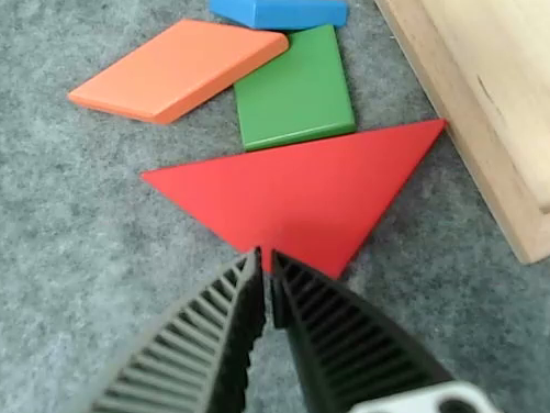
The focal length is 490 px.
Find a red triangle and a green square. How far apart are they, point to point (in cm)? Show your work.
Red triangle: at (305, 200), depth ≈ 15.0 cm
Green square: at (291, 101), depth ≈ 16.0 cm
Offset in the image plane ≈ 3.2 cm
Depth offset = 16.0 - 15.0 = 1.0 cm
Straight-line distance = √(offset in the image plane² + depth offset²) = √(3.2² + 1.0²) = 3.4 cm
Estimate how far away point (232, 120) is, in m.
0.169
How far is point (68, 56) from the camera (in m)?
0.180
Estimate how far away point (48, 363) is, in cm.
15.5
